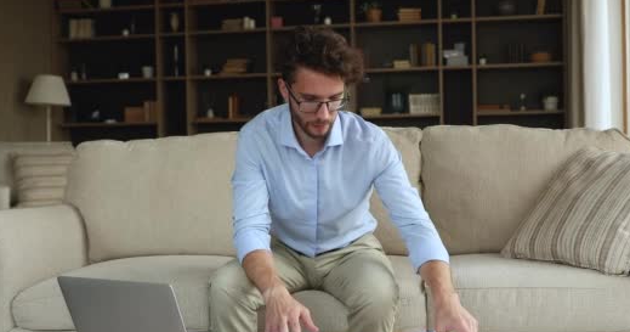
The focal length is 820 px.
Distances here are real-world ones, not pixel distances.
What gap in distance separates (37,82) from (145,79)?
2.94 ft

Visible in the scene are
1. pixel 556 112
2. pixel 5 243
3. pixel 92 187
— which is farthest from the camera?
pixel 556 112

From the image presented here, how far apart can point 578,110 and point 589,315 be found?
3.57 meters

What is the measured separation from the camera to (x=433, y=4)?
6.93m

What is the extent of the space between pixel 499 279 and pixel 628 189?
0.48 m

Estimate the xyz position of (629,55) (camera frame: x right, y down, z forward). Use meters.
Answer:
(1.85, -0.65, 4.86)

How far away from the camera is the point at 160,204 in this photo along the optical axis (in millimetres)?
2794

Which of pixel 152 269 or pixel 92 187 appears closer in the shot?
pixel 152 269

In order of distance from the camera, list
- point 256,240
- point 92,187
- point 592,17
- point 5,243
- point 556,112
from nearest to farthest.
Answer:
point 256,240 → point 5,243 → point 92,187 → point 592,17 → point 556,112

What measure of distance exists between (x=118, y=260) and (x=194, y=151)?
18.5 inches

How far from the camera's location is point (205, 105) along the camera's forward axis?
23.7 ft

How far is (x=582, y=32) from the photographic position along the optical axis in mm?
5218

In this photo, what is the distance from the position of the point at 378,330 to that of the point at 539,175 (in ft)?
3.32

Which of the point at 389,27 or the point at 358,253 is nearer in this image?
the point at 358,253

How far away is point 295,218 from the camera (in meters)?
2.19

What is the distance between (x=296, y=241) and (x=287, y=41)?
1.85 feet

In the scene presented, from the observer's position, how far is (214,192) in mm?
2804

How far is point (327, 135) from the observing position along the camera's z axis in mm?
2151

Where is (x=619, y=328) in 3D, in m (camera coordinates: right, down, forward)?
(0.81, 0.43, 2.20)

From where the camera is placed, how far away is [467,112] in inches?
269

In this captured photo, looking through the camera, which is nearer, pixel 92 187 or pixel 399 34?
pixel 92 187

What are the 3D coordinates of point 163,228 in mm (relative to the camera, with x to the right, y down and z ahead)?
(-515, 210, 2772)

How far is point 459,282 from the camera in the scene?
7.44ft
